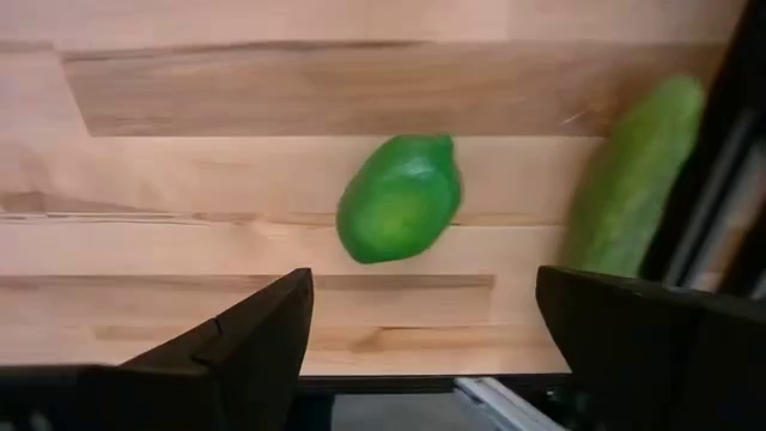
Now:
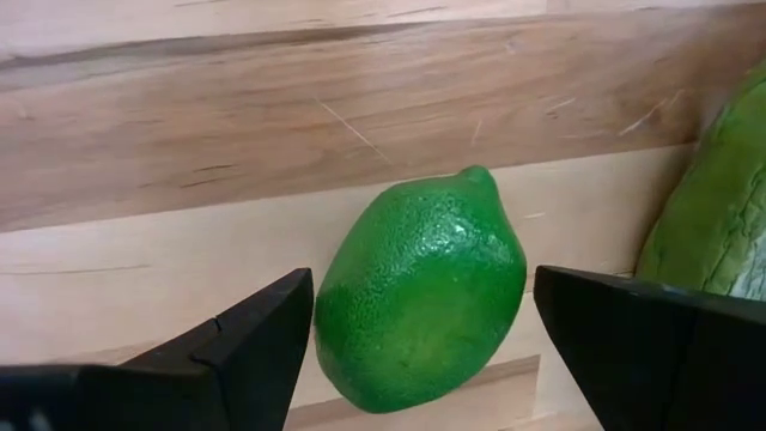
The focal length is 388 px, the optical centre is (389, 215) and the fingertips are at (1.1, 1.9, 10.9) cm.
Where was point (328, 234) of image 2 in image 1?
[357, 161]
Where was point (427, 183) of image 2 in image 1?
[412, 137]
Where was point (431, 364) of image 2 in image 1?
[394, 234]
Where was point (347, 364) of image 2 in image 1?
[348, 224]
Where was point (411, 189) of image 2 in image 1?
[403, 139]
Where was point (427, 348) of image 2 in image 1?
[392, 225]
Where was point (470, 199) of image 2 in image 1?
[433, 150]
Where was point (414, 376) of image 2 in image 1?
[384, 239]
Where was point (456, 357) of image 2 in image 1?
[409, 233]
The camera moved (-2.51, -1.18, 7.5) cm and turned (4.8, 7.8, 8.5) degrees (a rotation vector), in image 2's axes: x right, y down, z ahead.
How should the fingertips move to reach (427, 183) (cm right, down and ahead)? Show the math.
Match in image 1: (412, 137)
Lens distortion: small
Corrected for the turn = (412, 137) rotated by (-4.8, -7.8, -8.5) degrees = (350, 171)
Parallax in x = 350 - 427 = -77 px
Pixels from centre = 350 - 389 = -39 px
Depth = (focal length * move right - pixels from centre * move ahead) / parallax = (388 * (-2.51) - (-39) * 7.5) / (-77) = (-973.88 - (-292.5)) / (-77) = -681.38 / (-77) = 8.8 cm
Right of the camera = (x - centre x) * depth / focal length = (427 - 389) * 8.8 / 388 = 0.9 cm
Down from the camera = (y - centre y) * depth / focal length = (183 - 215) * 8.8 / 388 = -0.7 cm
From the fingertips = (right, down, depth) - fingertips = (0.9, -0.7, 8.8) - (1.1, 1.9, 10.9) = (-0.2, -2.6, -2.1) cm
Would closing now pinch that exact spot? no
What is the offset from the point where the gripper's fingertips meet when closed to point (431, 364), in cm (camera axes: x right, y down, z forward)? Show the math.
Match in image 1: (394, 234)
Lens distortion: small
Corrected for the turn = (394, 234) rotated by (-4.8, -7.8, -8.5) degrees = (346, 270)
Parallax in y = 270 - 364 = -94 px
Pixels from centre = 270 - 215 = 55 px
Depth = (focal length * move down - pixels from centre * move ahead) / parallax = (388 * (-1.18) - 55 * 7.5) / (-94) = (-457.84 - 412.5) / (-94) = -870.34 / (-94) = 9.3 cm
Right of the camera = (x - centre x) * depth / focal length = (431 - 389) * 9.3 / 388 = 1.0 cm
Down from the camera = (y - centre y) * depth / focal length = (364 - 215) * 9.3 / 388 = 3.6 cm
From the fingertips = (right, down, depth) - fingertips = (1.0, 3.6, 9.3) - (1.1, 1.9, 10.9) = (-0.1, 1.7, -1.6) cm
Would closing now pinch that exact spot? maybe
